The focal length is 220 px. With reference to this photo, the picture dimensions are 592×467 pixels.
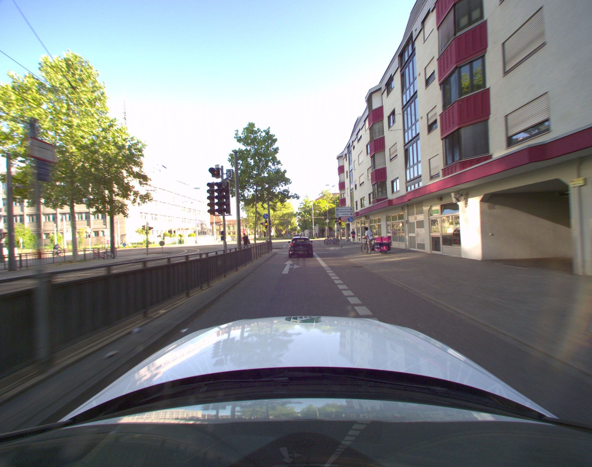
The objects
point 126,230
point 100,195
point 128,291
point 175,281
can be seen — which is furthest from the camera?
point 126,230

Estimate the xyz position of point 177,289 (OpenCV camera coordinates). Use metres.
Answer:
(-2.60, 1.20, 4.70)

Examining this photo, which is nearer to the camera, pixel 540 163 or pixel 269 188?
pixel 540 163

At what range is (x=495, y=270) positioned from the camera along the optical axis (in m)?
7.55

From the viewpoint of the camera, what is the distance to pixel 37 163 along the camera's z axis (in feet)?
7.24

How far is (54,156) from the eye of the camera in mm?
2312

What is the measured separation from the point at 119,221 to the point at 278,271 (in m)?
70.2

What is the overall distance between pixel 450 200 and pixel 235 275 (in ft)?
37.8

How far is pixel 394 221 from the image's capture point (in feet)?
62.3

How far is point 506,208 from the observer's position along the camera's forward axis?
9.93 m

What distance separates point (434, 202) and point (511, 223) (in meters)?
3.82

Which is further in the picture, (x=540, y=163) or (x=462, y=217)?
(x=462, y=217)

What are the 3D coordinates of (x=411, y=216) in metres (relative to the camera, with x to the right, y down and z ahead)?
(8.04, -1.09, 16.00)

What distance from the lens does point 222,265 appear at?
7.50 m

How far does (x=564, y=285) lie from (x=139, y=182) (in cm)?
2414

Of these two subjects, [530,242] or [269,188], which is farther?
[269,188]

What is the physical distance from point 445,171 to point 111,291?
43.1 feet

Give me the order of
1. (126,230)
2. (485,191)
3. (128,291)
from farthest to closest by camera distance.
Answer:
(126,230)
(485,191)
(128,291)

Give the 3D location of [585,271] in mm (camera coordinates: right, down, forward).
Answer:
(8130, 1116, 6317)

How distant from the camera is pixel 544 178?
725 cm

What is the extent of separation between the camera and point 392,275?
789 centimetres

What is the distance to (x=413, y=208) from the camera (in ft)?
51.3

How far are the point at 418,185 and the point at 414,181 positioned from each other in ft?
1.98
